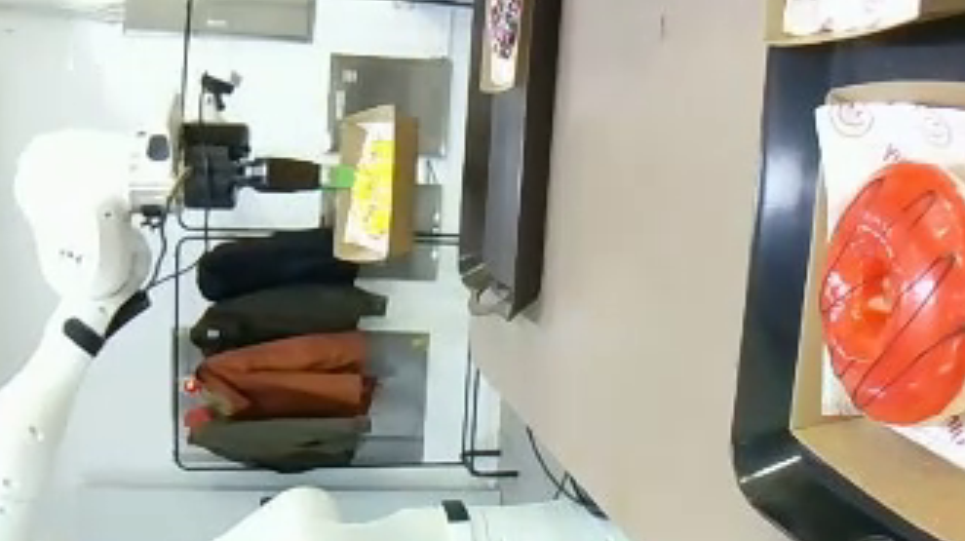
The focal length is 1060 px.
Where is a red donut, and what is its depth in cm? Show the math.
Position in the image: (922, 290)
Opposite edges: (919, 165), (919, 422)
Size in the image = 422 - 165 = 257 px
Actual size ≈ 9.0 cm
Depth = focal length * actual size / size in the image = 1060 * 9.0 / 257 = 37.1 cm
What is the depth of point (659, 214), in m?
0.693
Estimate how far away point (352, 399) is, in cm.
425.6
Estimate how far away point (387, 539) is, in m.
1.098
